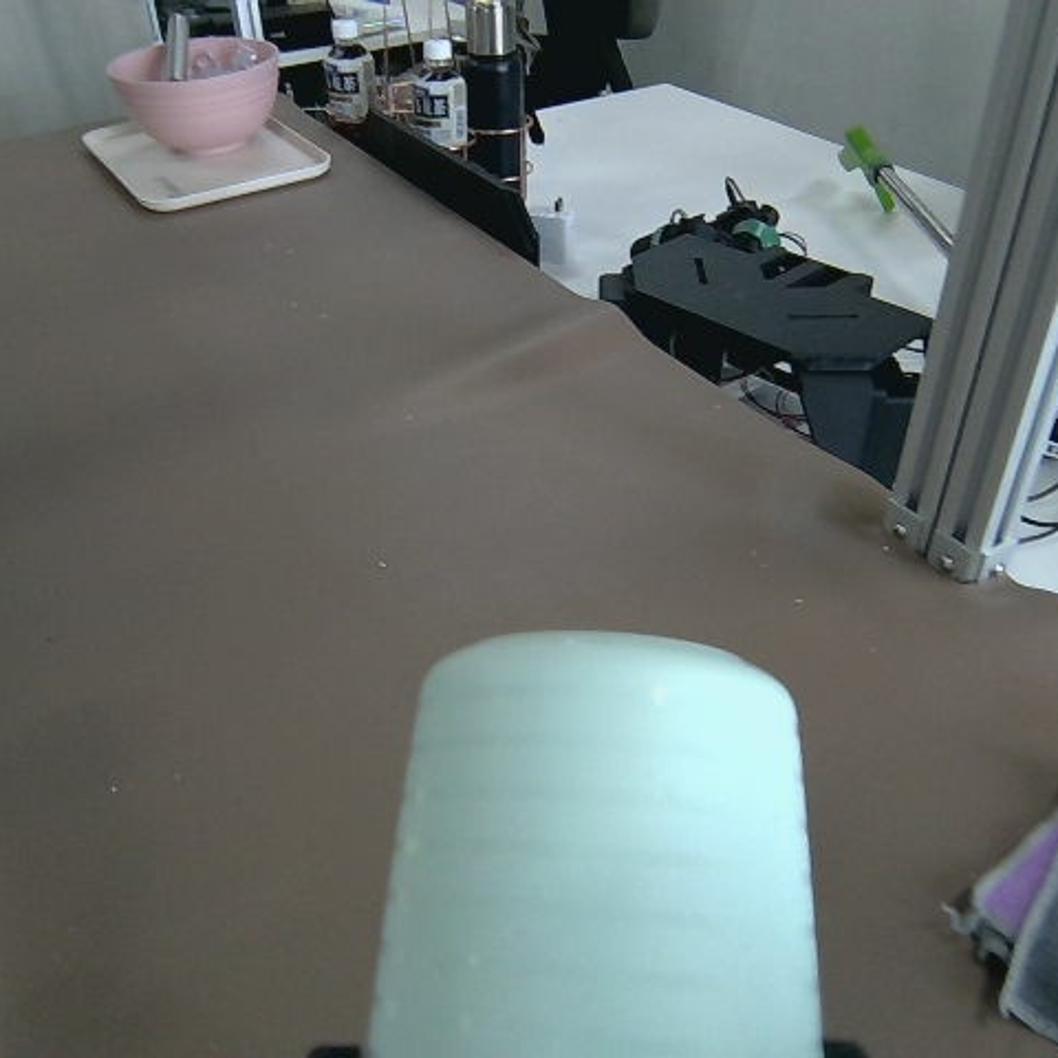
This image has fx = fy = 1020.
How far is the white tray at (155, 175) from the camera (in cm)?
120.8
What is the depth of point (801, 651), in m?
0.54
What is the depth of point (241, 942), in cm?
42.1
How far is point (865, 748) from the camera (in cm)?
48.4
